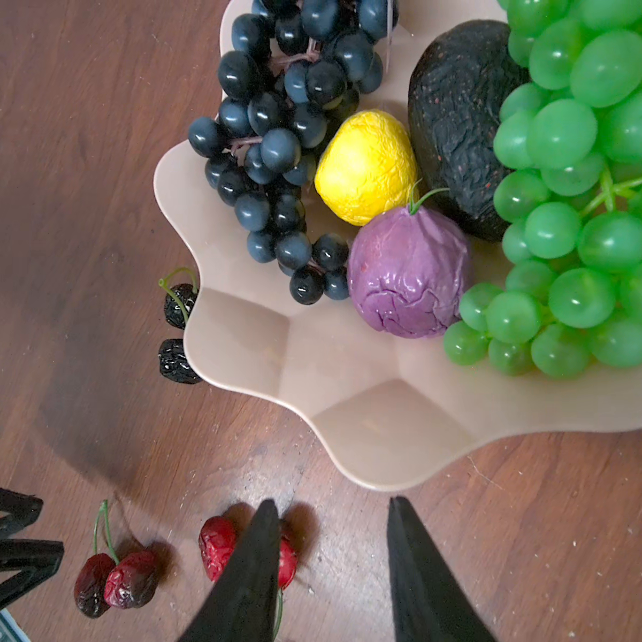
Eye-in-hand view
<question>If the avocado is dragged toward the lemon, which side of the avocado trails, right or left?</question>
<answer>right</answer>
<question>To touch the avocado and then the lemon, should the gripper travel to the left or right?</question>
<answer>left</answer>
